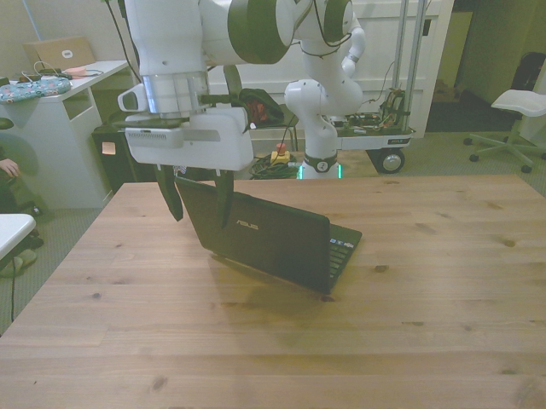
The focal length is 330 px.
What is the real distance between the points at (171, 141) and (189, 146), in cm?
3.0
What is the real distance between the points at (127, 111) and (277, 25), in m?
0.230
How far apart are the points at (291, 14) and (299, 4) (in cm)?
8.0
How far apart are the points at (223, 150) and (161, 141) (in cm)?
10.3
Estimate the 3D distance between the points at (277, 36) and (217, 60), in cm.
10.1
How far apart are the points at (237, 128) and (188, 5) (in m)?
0.148
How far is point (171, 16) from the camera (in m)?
0.373
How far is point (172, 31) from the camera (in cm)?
38.0
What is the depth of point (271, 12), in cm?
39.8
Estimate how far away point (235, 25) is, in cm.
40.9
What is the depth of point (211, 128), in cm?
42.5
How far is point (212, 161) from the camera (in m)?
0.441
